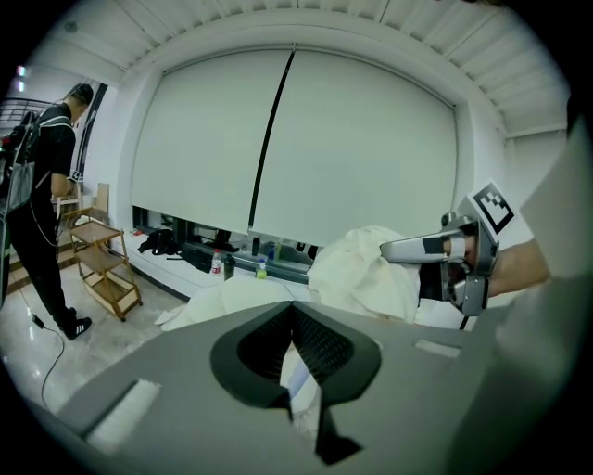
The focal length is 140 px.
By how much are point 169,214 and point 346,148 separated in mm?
1688

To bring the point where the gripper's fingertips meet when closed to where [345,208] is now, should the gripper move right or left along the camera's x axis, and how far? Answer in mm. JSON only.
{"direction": "right", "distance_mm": 358}

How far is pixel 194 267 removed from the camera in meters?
1.049

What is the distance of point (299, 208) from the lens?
101.3 centimetres

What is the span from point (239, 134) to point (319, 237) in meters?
1.037

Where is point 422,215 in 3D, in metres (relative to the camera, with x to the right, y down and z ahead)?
(1.108, -0.187, 0.966)

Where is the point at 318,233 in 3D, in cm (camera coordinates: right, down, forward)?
(16.8, -2.9, 104.5)

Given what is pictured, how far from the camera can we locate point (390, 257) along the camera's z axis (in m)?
0.155

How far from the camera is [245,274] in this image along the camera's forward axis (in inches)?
46.69

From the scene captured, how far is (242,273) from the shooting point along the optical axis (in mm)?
1183

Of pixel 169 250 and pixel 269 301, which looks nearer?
pixel 269 301

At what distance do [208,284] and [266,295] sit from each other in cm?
54.7

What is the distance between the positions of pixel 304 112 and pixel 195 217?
1248 mm

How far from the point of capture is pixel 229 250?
1519 millimetres

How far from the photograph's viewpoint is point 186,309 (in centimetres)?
63.3

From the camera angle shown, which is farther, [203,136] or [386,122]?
[203,136]

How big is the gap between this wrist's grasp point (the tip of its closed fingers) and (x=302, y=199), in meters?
0.948

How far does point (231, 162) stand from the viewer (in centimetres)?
96.1

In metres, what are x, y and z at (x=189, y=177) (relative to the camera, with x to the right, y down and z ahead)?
(-0.937, -0.524, 1.002)

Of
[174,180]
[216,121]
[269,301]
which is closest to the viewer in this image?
[269,301]

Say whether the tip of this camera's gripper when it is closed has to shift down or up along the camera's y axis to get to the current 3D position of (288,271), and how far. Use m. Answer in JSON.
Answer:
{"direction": "down", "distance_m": 0.281}

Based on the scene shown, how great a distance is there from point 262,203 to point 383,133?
1115 millimetres

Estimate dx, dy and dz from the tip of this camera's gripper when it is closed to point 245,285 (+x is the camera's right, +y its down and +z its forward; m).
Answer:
(-0.325, 0.247, 0.707)

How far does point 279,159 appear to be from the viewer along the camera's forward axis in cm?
94.4

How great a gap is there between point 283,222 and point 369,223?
2.161 feet

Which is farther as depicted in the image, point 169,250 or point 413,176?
point 169,250

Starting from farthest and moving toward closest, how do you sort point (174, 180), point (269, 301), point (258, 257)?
point (258, 257), point (174, 180), point (269, 301)
